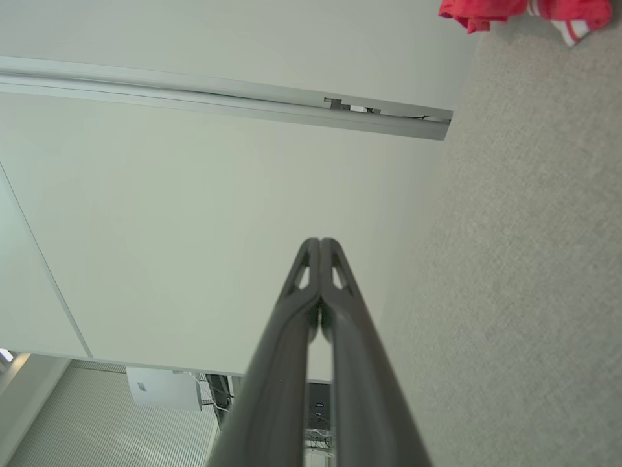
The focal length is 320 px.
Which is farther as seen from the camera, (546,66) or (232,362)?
(232,362)

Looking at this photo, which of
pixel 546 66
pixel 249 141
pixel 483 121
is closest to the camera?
pixel 546 66

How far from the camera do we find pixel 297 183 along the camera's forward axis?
74.8 cm

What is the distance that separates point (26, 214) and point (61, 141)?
0.929ft

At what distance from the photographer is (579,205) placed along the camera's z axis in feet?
0.520

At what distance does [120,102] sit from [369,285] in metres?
0.756

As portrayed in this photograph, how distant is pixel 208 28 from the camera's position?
1.875 ft

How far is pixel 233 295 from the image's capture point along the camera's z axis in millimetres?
982

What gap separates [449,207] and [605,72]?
0.601 feet

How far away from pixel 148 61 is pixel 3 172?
48.8 cm

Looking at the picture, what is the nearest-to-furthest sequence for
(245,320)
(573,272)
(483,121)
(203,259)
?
(573,272)
(483,121)
(203,259)
(245,320)

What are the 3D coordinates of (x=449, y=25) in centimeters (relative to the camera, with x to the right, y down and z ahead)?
(24.5, -36.9, 53.8)

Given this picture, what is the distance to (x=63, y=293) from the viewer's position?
1.038 metres

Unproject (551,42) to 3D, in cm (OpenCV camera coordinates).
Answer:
(15.5, -12.3, 19.1)

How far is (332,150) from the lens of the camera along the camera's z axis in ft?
2.281

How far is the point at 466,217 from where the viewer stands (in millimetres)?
281

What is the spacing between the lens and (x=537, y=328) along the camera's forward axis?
0.181 m

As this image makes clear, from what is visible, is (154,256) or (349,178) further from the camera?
(154,256)

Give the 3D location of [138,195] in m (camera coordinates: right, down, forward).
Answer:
(-0.422, -0.094, 0.791)

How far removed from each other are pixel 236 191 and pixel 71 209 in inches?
17.55

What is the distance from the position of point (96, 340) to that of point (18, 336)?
0.252m

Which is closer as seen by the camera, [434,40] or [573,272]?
[573,272]

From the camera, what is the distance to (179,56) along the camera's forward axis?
0.602m
